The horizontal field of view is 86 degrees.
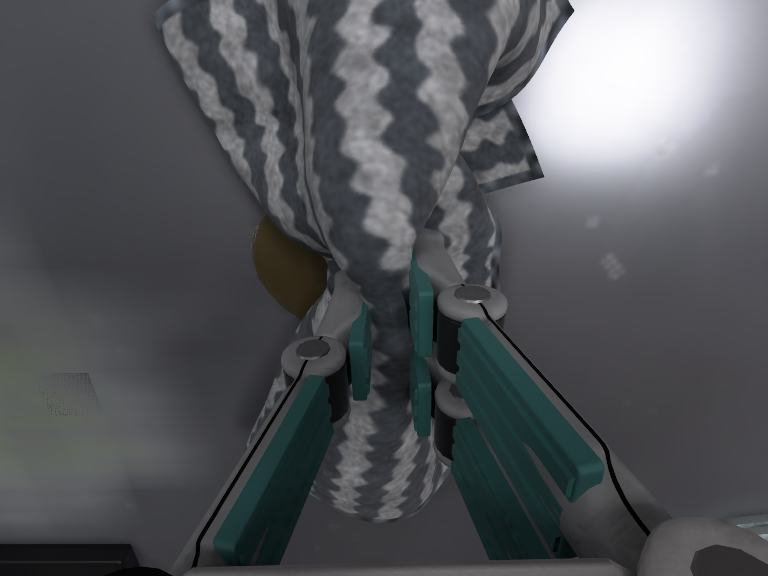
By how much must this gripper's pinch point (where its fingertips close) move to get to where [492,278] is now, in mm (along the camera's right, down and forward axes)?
(40, -12, 28)

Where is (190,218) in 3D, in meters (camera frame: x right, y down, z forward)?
(-0.076, -0.027, 0.161)

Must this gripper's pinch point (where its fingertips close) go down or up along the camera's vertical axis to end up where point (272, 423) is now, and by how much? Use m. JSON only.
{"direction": "down", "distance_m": 0.017}

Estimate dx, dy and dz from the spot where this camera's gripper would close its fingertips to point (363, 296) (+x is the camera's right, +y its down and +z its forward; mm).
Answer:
(-8, -6, -14)

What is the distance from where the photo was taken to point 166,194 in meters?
0.157

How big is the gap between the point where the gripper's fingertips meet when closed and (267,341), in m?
0.079

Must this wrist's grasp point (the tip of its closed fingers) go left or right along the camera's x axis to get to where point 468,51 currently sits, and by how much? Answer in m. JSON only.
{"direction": "right", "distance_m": 0.018}

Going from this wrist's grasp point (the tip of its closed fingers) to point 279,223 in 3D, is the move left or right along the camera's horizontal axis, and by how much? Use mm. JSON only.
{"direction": "left", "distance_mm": 37}

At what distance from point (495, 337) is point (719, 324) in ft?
0.540

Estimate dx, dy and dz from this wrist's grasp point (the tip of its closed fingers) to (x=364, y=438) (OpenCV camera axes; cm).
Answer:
(-0.8, 4.1, 0.2)

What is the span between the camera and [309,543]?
0.245 meters

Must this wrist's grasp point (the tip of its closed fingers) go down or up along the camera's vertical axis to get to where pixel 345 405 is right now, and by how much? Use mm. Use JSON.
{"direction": "down", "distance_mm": 20}

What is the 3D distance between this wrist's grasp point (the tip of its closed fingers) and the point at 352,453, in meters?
0.050

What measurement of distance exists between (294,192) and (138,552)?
10.09 inches

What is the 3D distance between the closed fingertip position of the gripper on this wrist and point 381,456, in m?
0.048

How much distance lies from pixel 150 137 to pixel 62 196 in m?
0.044

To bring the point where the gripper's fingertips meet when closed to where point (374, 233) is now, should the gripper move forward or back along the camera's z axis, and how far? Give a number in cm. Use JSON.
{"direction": "back", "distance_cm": 3.1}

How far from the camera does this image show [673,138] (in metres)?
0.148

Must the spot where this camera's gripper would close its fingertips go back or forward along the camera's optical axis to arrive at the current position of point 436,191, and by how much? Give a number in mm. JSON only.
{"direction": "back", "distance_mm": 25}

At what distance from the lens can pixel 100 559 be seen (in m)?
0.237
